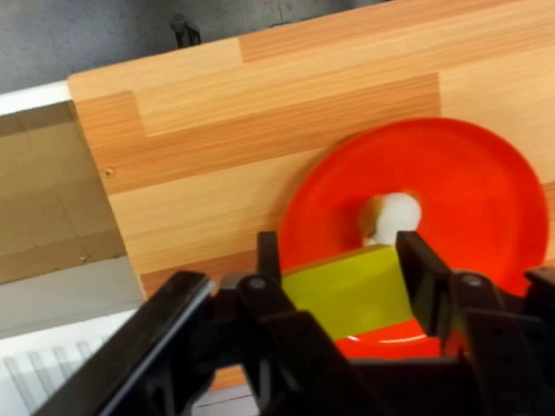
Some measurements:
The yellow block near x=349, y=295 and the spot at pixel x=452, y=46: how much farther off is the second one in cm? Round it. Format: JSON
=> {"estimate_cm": 12}
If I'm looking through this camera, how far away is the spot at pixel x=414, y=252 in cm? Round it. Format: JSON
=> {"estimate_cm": 15}
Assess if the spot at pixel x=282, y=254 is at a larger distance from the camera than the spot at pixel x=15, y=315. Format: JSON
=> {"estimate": false}
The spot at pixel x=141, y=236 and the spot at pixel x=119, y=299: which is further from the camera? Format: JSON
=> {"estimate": "spot at pixel x=119, y=299"}
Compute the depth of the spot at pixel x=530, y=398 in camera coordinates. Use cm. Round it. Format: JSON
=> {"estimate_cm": 8}
